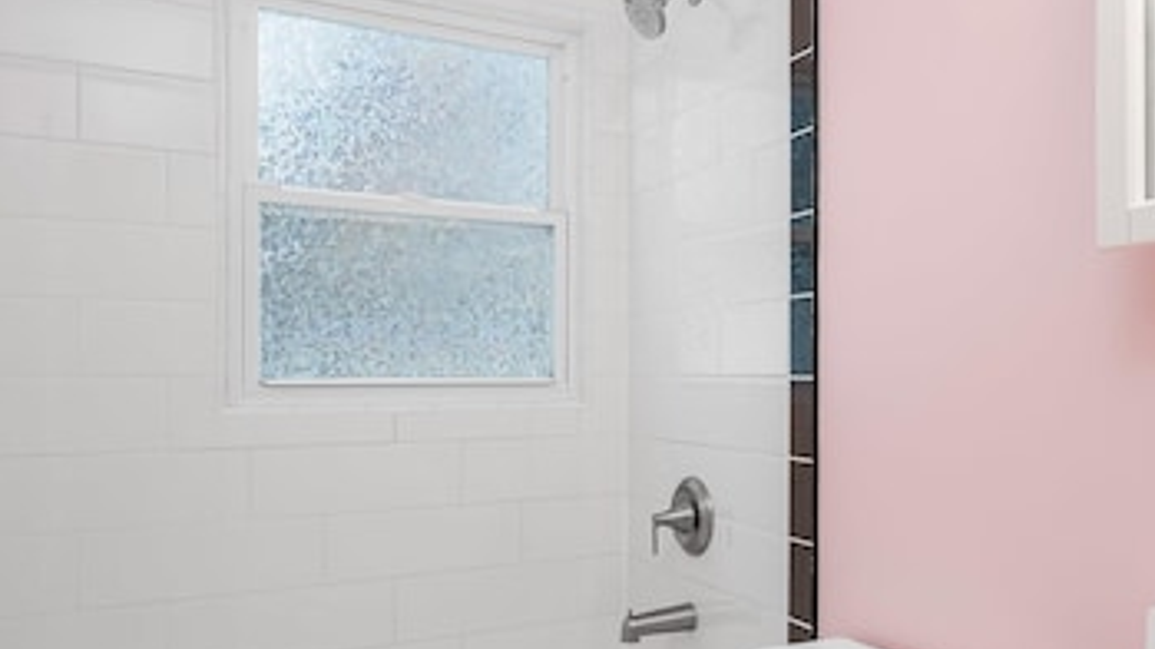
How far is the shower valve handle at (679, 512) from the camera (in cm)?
219.9
